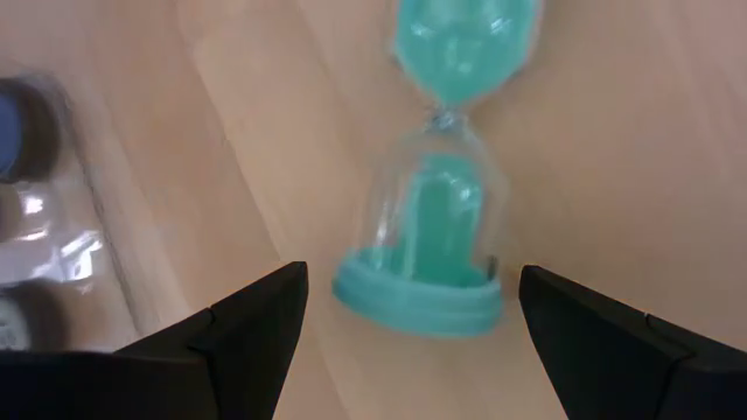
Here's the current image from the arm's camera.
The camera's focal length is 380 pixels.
Q1. you're the gripper. is the teal sand timer near (438, 222) less than 0.03 m from your fingertips?
A1. yep

